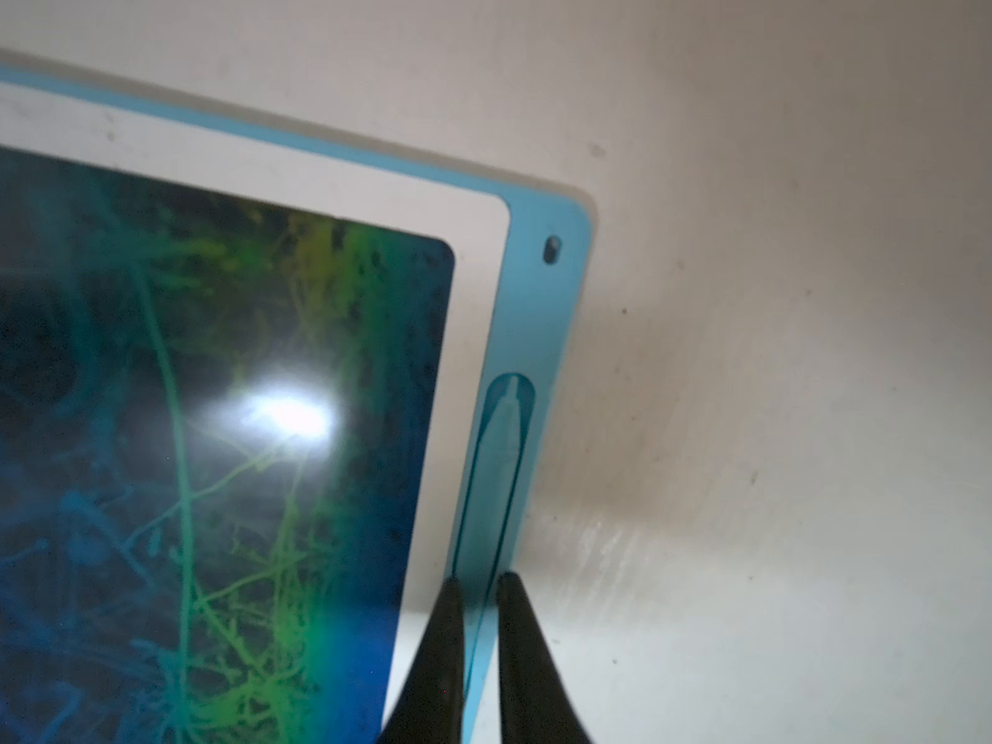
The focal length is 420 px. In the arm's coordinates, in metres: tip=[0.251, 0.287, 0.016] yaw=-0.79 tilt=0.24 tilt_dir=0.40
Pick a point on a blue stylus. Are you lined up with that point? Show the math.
Blue stylus: pixel (500, 464)
Spot straight below the gripper: (468, 573)
Gap right in the picture ≈ 0.007 m
Gap up in the picture ≈ 0.028 m
Picture right, in the arm's axes = (cos(yaw), sin(yaw)) = (cos(-0.79), sin(-0.79)) = (0.704, -0.710)
Picture up, in the arm's axes = (-sin(yaw), cos(yaw)) = (0.710, 0.704)
Move = gap right × picture right + gap up × picture up = 0.007 × (0.704, -0.710) + 0.028 × (0.710, 0.704) = (0.025, 0.015) m
Target = tip + move = (0.251, 0.287) + (0.025, 0.015) = (0.276, 0.302) m
Length of the move = √(0.025² + 0.015²) = 0.029 m
Lined up (within 0.02 m)? 0.029 ≥ 0.02, so no
